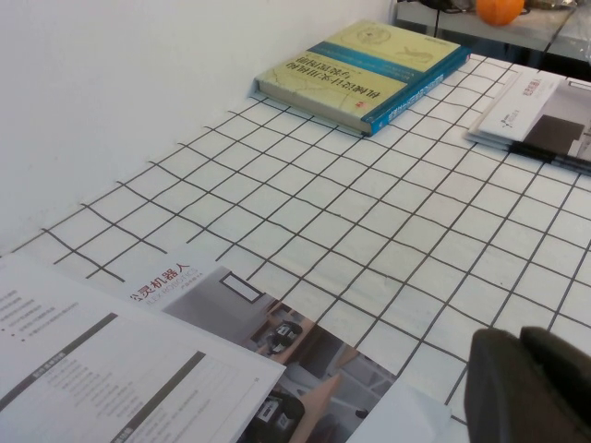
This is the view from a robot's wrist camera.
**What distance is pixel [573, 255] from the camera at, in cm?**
53.3

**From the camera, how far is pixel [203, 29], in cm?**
64.6

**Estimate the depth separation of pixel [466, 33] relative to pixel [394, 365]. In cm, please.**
64.6

